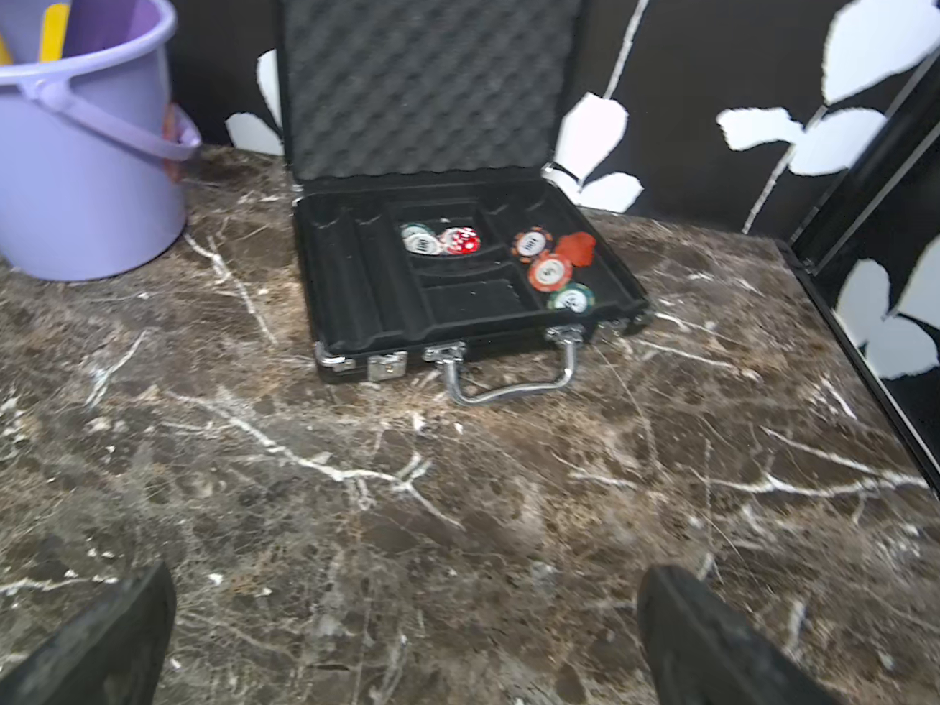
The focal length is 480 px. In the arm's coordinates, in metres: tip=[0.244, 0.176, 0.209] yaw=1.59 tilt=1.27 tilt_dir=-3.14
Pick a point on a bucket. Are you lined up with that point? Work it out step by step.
Bucket: at (52, 179)
Where the gripper would land, going straight down: below the image
Offset right in the image ≈ -0.247 m
Offset up in the image ≈ 0.273 m
Image right, in the arm's axes = (cos(yaw), sin(yaw)) = (cos(1.59), sin(1.59)) = (-0.019, 1.000)
Image up, in the arm's axes = (-sin(yaw), cos(yaw)) = (-1.000, -0.019)
Move = offset right × image right + offset up × image up = -0.247 × (-0.019, 1.000) + 0.273 × (-1.000, -0.019) = (-0.268, -0.252) m
Target = tip + move = (0.244, 0.176) + (-0.268, -0.252) = (-0.024, -0.076) m
Distance to move = √((-0.268)² + (-0.252)²) = 0.368 m
Lined up (within 0.02 m)? 0.368 ≥ 0.02, so no
